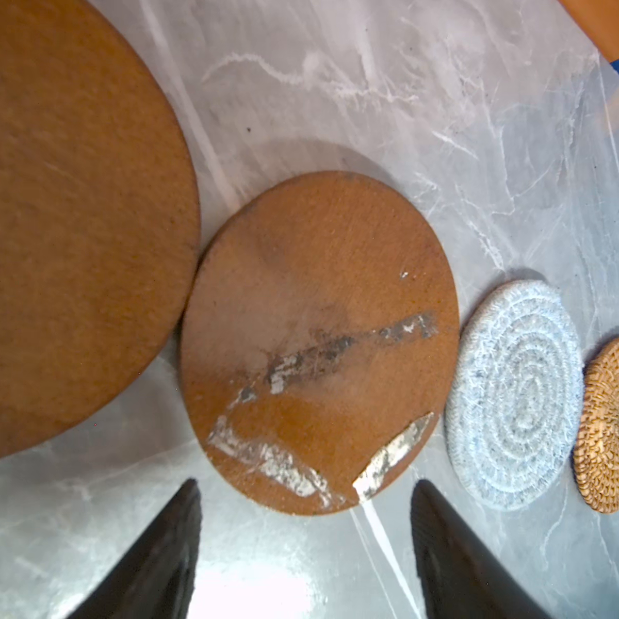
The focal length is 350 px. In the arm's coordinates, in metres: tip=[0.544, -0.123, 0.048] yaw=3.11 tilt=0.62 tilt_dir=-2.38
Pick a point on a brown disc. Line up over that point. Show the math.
Brown disc: at (318, 343)
Where the gripper would land: (278, 472)
Gap right in the picture ≈ 0.014 m
Gap up in the picture ≈ 0.038 m
Picture right, in the arm's axes = (cos(yaw), sin(yaw)) = (cos(3.11), sin(3.11)) = (-1.000, 0.032)
Picture up, in the arm's axes = (-sin(yaw), cos(yaw)) = (-0.032, -1.000)
Move = gap right × picture right + gap up × picture up = 0.014 × (-1.000, 0.032) + 0.038 × (-0.032, -1.000) = (-0.015, -0.038) m
Goal = tip + move = (0.544, -0.123) + (-0.015, -0.038) = (0.529, -0.161) m
Length of the move = √((-0.015)² + (-0.038)²) = 0.041 m
Already lined up (within 0.02 m)? 0.041 ≥ 0.02, so no
